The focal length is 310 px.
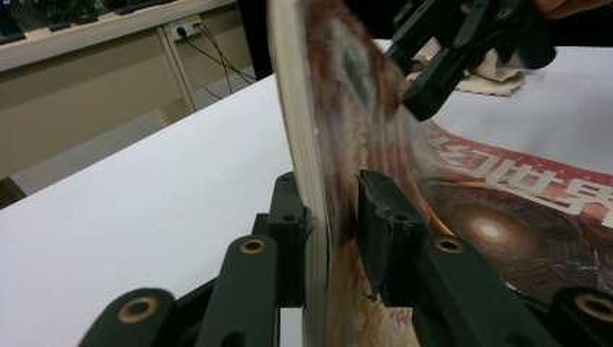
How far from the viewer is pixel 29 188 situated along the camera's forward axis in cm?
138.5

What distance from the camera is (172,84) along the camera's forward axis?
4.718 feet

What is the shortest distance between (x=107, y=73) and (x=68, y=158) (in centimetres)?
46.6

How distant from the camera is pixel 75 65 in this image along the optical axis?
1179mm

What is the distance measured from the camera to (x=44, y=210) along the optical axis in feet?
1.07

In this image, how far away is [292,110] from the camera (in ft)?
0.28

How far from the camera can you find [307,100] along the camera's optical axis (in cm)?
8.6

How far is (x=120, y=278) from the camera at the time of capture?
9.19 inches

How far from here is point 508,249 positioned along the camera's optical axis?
0.622 ft

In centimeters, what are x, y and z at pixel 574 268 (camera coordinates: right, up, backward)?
(15.1, -5.3, -17.5)

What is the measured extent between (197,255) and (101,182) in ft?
0.64

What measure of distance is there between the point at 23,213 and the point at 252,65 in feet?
4.83

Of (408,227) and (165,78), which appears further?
(165,78)

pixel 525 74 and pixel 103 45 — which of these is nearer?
pixel 525 74

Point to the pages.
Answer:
(347, 109)

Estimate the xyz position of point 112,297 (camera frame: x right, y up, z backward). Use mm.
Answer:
(-137, -87, -220)

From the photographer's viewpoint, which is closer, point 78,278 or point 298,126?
point 298,126

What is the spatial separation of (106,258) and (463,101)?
39.9cm
